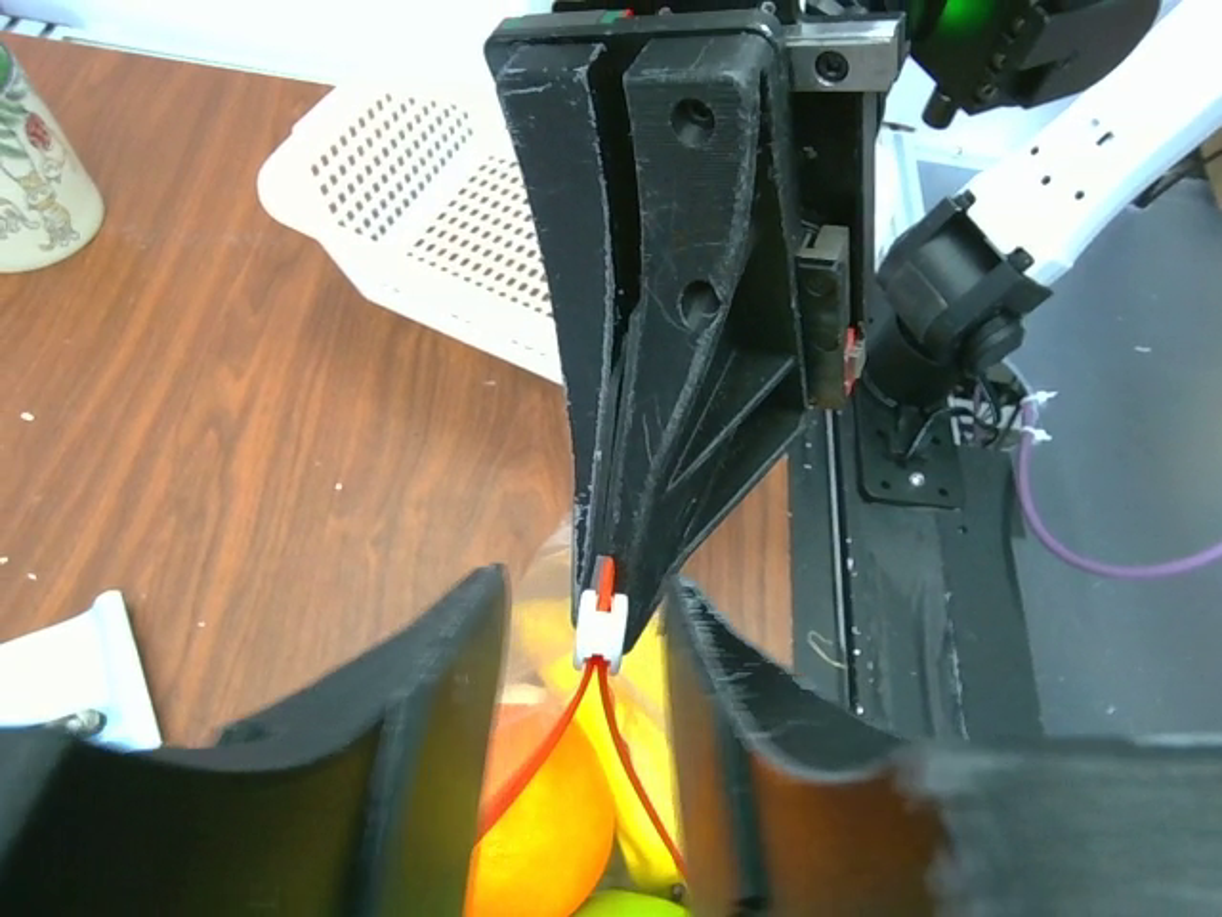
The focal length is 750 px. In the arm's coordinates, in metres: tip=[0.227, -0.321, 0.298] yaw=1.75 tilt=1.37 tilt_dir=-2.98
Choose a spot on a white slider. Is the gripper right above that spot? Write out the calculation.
White slider: at (602, 627)
Spot straight below the gripper: (579, 605)
Gap right in the picture ≈ 0.005 m
Gap up in the picture ≈ -0.005 m
Picture right, in the arm's axes = (cos(yaw), sin(yaw)) = (cos(1.75), sin(1.75)) = (-0.178, 0.984)
Picture up, in the arm's axes = (-sin(yaw), cos(yaw)) = (-0.984, -0.178)
Move = gap right × picture right + gap up × picture up = 0.005 × (-0.178, 0.984) + (-0.005) × (-0.984, -0.178) = (0.004, 0.006) m
Target = tip + move = (0.227, -0.321) + (0.004, 0.006) = (0.231, -0.315) m
Distance to move = √(0.004² + 0.006²) = 0.007 m
Lined up (within 0.02 m)? 0.007 < 0.02, so yes
